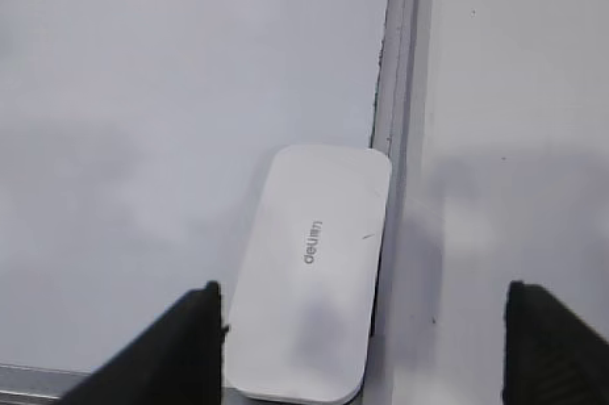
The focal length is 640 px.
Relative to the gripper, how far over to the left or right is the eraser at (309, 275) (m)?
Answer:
Looks like 0.021 meters left.
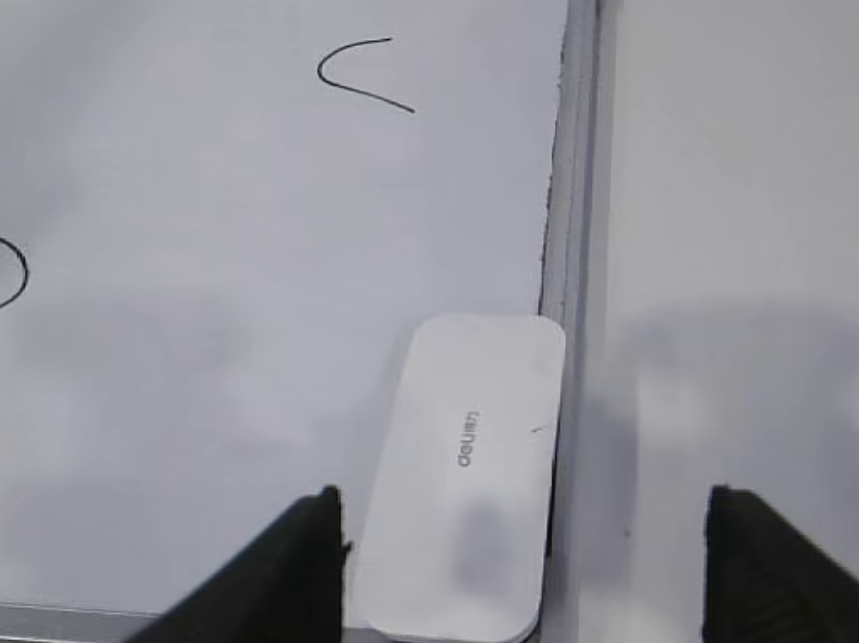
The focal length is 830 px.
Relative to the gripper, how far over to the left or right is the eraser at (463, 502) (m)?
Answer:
Looks like 0.017 meters left.
